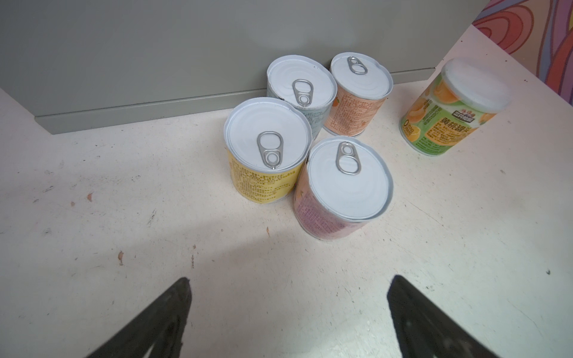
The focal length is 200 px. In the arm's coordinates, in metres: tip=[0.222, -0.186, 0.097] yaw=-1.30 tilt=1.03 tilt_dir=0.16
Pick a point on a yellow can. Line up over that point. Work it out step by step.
Yellow can: pixel (267, 133)
Going straight down, the gripper lands at: (266, 299)
Error right in the image ≈ -0.011 m
Error up in the image ≈ 0.113 m
Image right, in the arm's axes = (cos(yaw), sin(yaw)) = (cos(-1.30), sin(-1.30)) = (0.267, -0.964)
Image up, in the arm's axes = (-sin(yaw), cos(yaw)) = (0.964, 0.267)
Move = error right · image right + error up · image up = -0.011 · (0.267, -0.964) + 0.113 · (0.964, 0.267) = (0.106, 0.041) m
Goal = tip + move = (0.222, -0.186) + (0.106, 0.041) = (0.328, -0.145) m
Distance to move = √(0.106² + 0.041²) = 0.114 m
Lined up to begin with (within 0.02 m)? 0.114 ≥ 0.02, so no
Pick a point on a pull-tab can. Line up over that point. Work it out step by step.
Pull-tab can: pixel (345, 187)
Going straight down, the gripper lands at: (266, 299)
Error right in the image ≈ 0.053 m
Error up in the image ≈ 0.071 m
Image right, in the arm's axes = (cos(yaw), sin(yaw)) = (cos(-1.30), sin(-1.30)) = (0.267, -0.964)
Image up, in the arm's axes = (-sin(yaw), cos(yaw)) = (0.964, 0.267)
Move = error right · image right + error up · image up = 0.053 · (0.267, -0.964) + 0.071 · (0.964, 0.267) = (0.083, -0.032) m
Goal = tip + move = (0.222, -0.186) + (0.083, -0.032) = (0.305, -0.218) m
Distance to move = √(0.083² + (-0.032)²) = 0.089 m
Lined up to begin with (within 0.02 m)? 0.089 ≥ 0.02, so no
